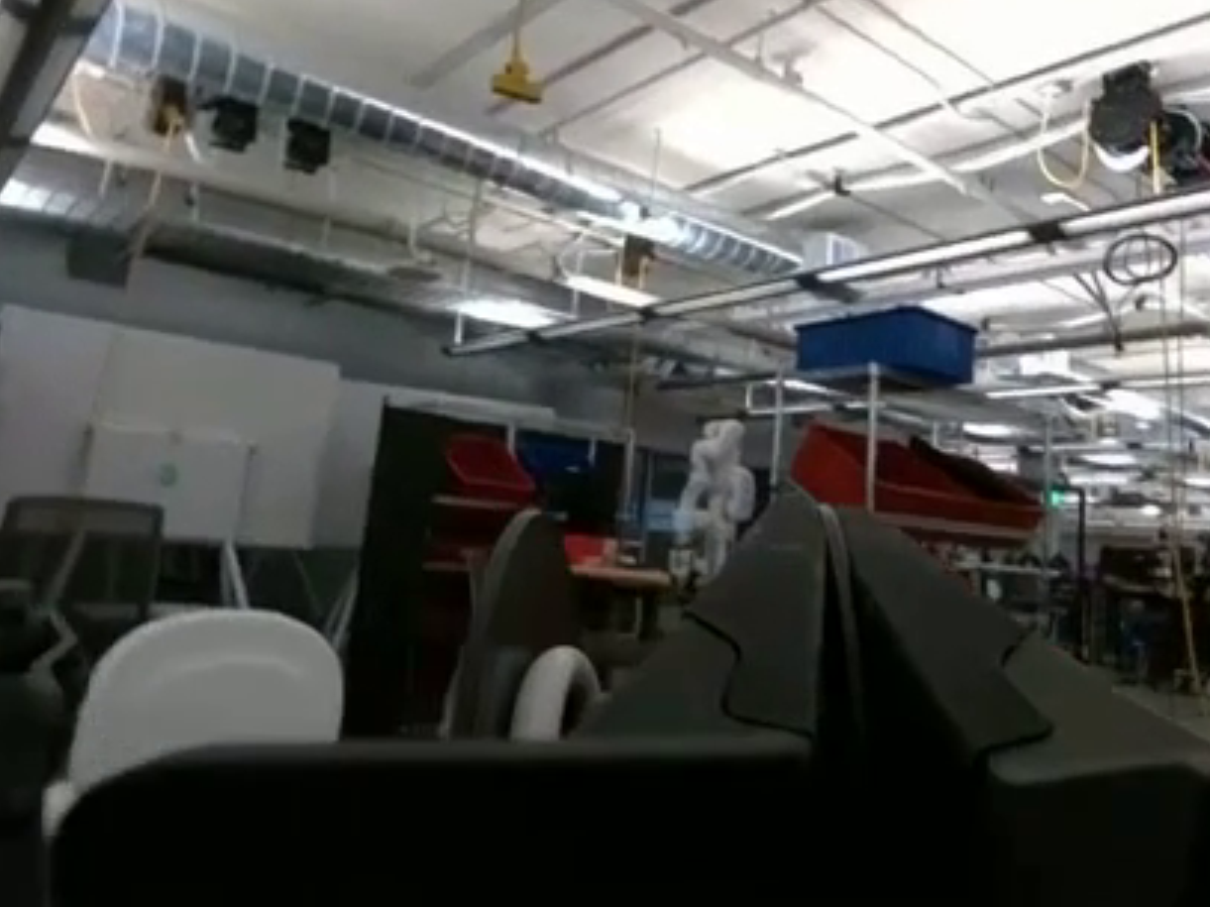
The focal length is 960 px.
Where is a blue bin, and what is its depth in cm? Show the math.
Location: (905, 340)
Edge pixels: (797, 332), (972, 350)
Apparent span = √((972 - 797)² + (350 - 332)²) = 176 px
Physical span ≈ 62.0 cm
Depth = focal length · physical span / apparent span = 960 · 62.0 / 176 = 338.2 cm
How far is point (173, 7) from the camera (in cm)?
342.1
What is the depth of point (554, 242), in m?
5.207
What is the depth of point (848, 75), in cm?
384.8
